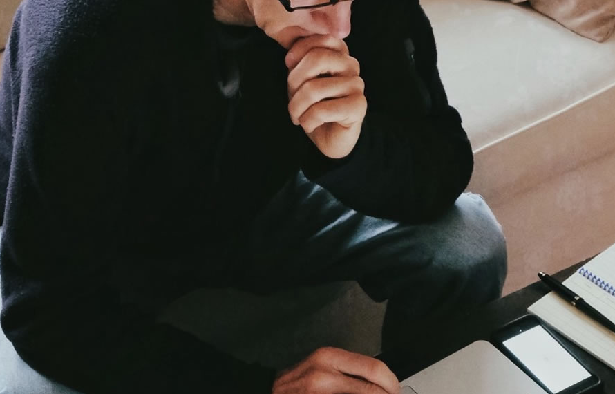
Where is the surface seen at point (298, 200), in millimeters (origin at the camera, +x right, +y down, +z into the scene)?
(-13, 6, 1263)

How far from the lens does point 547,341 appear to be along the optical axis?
3.17ft

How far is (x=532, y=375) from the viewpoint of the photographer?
93cm

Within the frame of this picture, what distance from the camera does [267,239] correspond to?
4.01ft

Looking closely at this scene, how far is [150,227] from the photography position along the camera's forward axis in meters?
1.07

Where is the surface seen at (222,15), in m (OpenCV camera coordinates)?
(-0.10, -0.21, 0.96)

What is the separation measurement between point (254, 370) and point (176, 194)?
0.25 m

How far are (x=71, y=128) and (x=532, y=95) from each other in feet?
2.85

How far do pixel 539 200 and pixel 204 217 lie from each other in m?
0.70

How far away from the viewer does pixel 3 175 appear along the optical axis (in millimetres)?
1104

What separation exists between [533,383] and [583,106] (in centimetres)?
69

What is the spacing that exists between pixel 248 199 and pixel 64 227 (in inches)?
11.9

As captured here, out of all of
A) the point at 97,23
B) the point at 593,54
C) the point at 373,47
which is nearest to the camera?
the point at 97,23

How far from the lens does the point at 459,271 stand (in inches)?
44.8

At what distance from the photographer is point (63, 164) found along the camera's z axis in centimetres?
88

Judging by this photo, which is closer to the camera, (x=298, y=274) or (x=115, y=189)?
(x=115, y=189)

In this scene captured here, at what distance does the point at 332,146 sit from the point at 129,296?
36 centimetres

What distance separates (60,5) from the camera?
90cm

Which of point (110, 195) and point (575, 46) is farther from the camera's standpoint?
point (575, 46)

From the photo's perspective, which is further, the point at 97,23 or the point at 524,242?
the point at 524,242

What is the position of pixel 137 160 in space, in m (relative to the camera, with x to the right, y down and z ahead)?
(-0.20, -0.04, 0.97)

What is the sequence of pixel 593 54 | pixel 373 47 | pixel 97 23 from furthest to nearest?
1. pixel 593 54
2. pixel 373 47
3. pixel 97 23

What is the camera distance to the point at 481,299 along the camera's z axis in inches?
45.9
